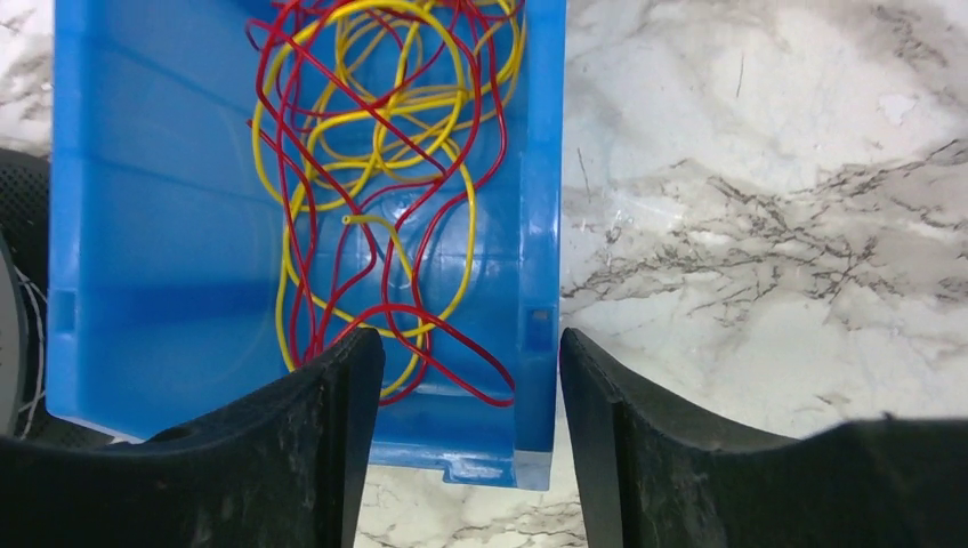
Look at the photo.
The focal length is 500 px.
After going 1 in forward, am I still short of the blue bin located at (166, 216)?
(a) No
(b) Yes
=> b
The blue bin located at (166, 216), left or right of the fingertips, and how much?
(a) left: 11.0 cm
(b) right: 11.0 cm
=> a
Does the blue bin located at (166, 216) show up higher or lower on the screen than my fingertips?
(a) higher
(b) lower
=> a
